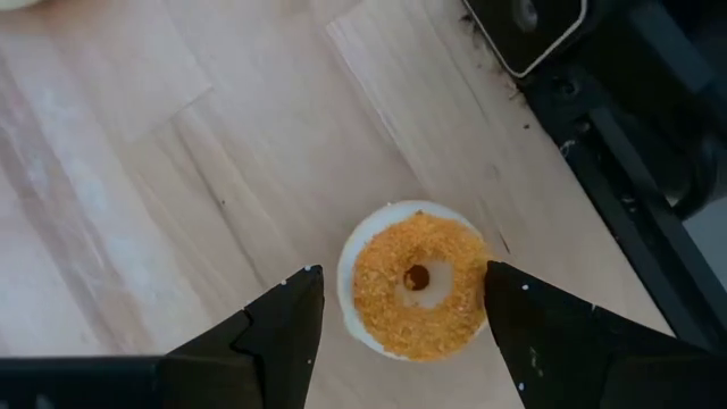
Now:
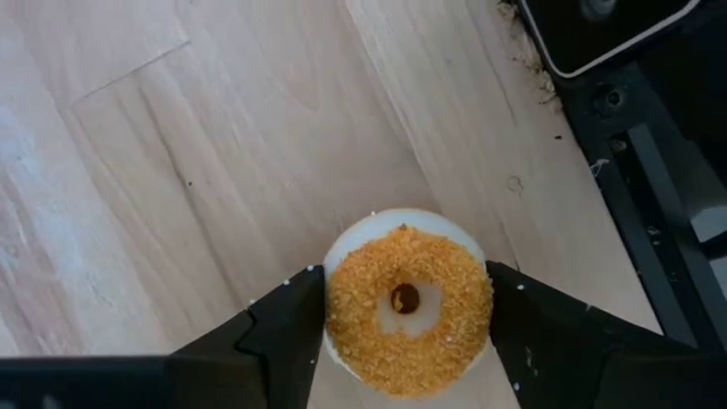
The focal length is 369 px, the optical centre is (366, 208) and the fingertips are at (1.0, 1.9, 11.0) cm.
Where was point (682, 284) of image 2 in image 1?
[659, 247]
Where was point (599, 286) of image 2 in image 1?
[582, 254]
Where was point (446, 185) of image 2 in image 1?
[434, 179]
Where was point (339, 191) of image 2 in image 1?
[343, 194]
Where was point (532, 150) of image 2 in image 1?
[504, 141]
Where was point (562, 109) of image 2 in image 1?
[527, 102]
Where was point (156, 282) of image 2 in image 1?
[203, 285]
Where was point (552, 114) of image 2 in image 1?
[518, 107]
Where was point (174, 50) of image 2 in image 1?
[201, 97]
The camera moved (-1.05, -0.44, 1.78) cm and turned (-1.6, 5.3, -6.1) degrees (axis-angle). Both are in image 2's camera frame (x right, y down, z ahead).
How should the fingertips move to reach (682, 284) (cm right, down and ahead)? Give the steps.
In image 1: (659, 247)
Lens distortion: small
Corrected for the turn = (659, 247) rotated by (1.6, -5.3, 6.1) degrees = (601, 262)
Shift in x = 601 - 682 = -81 px
Pixels from centre = 601 - 366 = 235 px
Depth = (focal length × move right - pixels from centre × move ahead) / shift = (369 × (-1.05) - 235 × 1.78) / (-81) = (-387.45 - 418.3) / (-81) = -805.75 / (-81) = 9.9 cm
Right of the camera = (x - centre x) × depth / focal length = (682 - 366) × 9.9 / 369 = 8.5 cm
Down from the camera = (y - centre y) × depth / focal length = (284 - 208) × 9.9 / 369 = 2.0 cm
Offset = (right, down, depth) - fingertips = (8.5, 2.0, 9.9) - (1.0, 1.9, 11.0) = (7.5, 0.1, -1.1) cm
Between the fingers? no
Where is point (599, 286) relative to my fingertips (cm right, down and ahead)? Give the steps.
In image 1: (582, 254)
Lens distortion: small
Corrected for the turn = (582, 254) rotated by (1.6, -5.3, 6.1) degrees = (533, 261)
Shift in x = 533 - 599 = -66 px
Pixels from centre = 533 - 366 = 167 px
Depth = (focal length × move right - pixels from centre × move ahead) / shift = (369 × (-1.05) - 167 × 1.78) / (-66) = (-387.45 - 297.26) / (-66) = -684.71 / (-66) = 10.4 cm
Right of the camera = (x - centre x) × depth / focal length = (599 - 366) × 10.4 / 369 = 6.6 cm
Down from the camera = (y - centre y) × depth / focal length = (286 - 208) × 10.4 / 369 = 2.2 cm
Offset = (right, down, depth) - fingertips = (6.6, 2.2, 10.4) - (1.0, 1.9, 11.0) = (5.6, 0.3, -0.6) cm
Between the fingers? no
